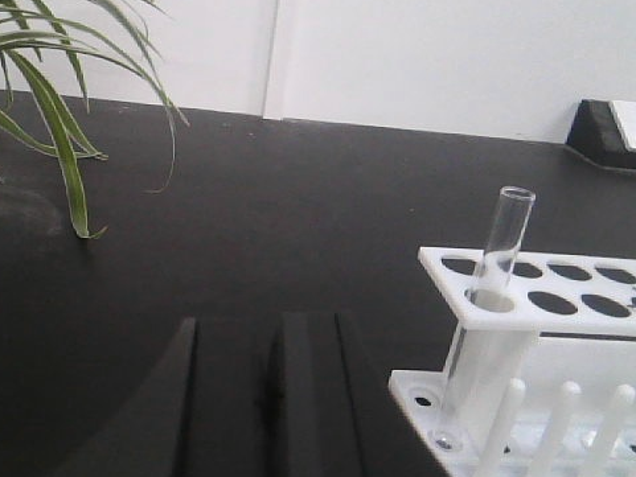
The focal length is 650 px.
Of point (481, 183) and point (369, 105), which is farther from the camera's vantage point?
point (369, 105)

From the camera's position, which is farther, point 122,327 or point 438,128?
point 438,128

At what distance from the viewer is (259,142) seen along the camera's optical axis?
77.3 centimetres

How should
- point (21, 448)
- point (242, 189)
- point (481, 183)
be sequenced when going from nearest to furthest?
point (21, 448) < point (242, 189) < point (481, 183)

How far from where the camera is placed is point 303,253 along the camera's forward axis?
543 millimetres

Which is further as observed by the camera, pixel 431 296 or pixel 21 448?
pixel 431 296

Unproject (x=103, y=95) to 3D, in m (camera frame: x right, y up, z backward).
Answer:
(-0.278, 0.185, -0.822)

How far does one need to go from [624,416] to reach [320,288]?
222 millimetres

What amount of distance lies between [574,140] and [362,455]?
0.97 m

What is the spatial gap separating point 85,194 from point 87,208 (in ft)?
0.10

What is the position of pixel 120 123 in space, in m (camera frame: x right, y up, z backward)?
(-0.233, 0.136, -0.751)

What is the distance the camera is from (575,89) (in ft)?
3.11

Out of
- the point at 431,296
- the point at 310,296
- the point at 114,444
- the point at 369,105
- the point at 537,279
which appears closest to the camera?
the point at 114,444

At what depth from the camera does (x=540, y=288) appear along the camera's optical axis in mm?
353

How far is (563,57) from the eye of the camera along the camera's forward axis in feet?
3.02

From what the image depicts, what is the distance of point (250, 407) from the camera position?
92 mm

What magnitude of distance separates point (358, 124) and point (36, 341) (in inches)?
23.91

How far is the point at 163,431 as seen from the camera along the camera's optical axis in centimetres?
8.0

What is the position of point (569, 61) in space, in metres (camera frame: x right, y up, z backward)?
(0.344, 0.245, -0.926)

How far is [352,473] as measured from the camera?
0.08 m

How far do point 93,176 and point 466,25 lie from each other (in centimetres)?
53.6

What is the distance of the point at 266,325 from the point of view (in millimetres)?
440

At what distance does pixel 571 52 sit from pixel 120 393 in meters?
0.80
